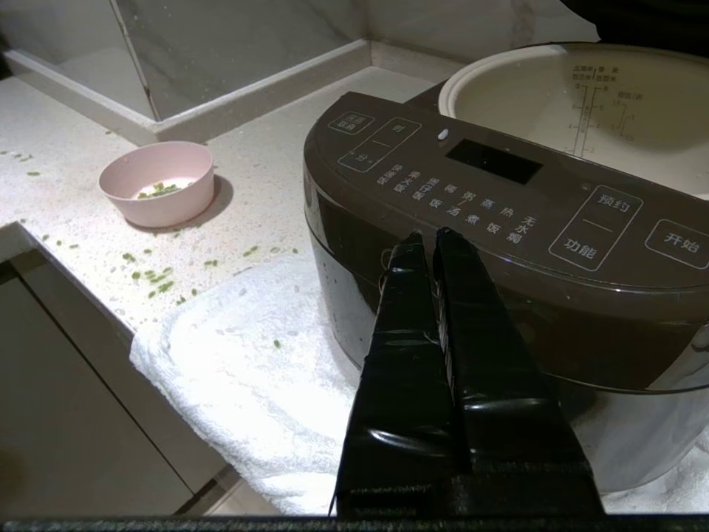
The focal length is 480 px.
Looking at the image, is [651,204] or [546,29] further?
[546,29]

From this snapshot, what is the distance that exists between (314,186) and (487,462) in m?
0.179

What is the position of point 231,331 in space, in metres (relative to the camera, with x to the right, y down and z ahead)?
(-0.101, 0.055, 0.403)

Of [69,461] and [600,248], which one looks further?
[69,461]

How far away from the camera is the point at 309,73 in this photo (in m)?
0.744

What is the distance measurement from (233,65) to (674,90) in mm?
534

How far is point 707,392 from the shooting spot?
0.553 ft

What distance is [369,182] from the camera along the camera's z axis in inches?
8.41

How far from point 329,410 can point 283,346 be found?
0.072 meters

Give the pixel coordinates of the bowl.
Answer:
(158,184)

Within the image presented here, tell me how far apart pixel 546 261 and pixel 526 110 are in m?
0.280

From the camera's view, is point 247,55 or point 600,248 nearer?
point 600,248

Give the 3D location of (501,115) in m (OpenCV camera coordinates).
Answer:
(0.123, -0.126, 0.389)

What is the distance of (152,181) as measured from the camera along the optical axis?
1.914ft

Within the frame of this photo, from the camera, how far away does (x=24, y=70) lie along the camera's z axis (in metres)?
0.838

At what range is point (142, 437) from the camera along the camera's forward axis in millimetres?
865

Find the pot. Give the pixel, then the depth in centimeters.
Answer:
(648,118), 38.2 centimeters

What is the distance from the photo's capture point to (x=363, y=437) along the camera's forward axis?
0.074 metres

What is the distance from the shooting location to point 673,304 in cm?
14.7
